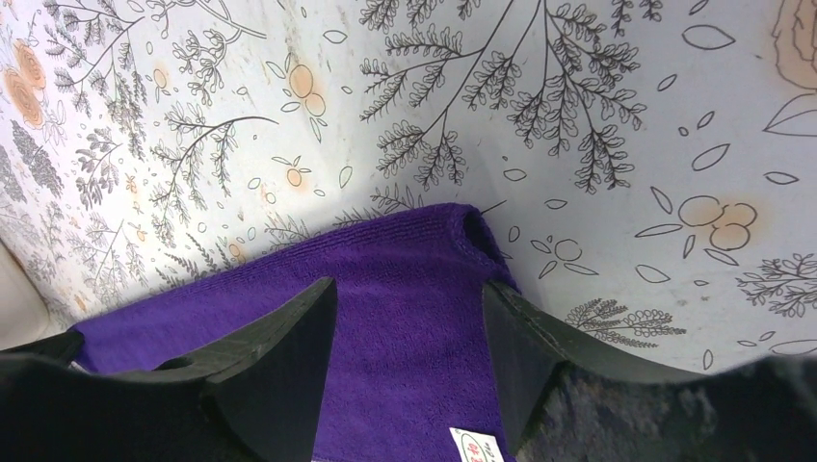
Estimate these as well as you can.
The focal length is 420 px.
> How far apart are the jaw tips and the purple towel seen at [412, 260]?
2.0 cm
